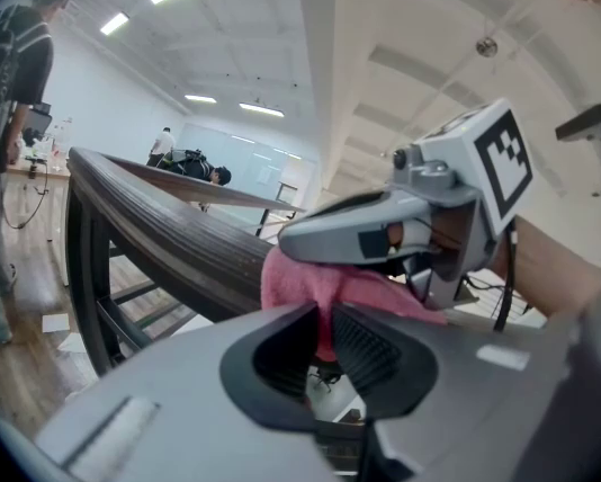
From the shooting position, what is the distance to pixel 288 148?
4.723m

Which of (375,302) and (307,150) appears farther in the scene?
(307,150)

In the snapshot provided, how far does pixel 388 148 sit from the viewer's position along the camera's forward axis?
3.809 m

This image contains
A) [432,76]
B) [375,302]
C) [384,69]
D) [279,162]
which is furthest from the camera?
[279,162]

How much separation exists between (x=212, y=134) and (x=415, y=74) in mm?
5498

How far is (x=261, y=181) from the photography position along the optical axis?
4.493m

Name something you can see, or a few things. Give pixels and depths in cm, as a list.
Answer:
- cloth [307, 282]: 11.9 cm

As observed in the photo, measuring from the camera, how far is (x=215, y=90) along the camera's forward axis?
371.5cm

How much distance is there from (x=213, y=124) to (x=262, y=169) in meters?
2.872

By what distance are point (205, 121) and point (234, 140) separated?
214.6cm

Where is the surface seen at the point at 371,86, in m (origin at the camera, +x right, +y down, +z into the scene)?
(1.239, -2.776, 2.165)

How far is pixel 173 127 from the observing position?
13.933 feet

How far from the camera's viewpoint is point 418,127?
8.582ft

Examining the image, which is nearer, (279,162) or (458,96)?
(458,96)

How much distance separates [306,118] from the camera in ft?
13.097

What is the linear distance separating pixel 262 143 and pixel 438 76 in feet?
14.955

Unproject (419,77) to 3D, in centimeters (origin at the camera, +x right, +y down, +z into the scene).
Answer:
(176.8, -246.6, 150.7)

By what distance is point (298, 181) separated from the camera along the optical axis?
4792mm
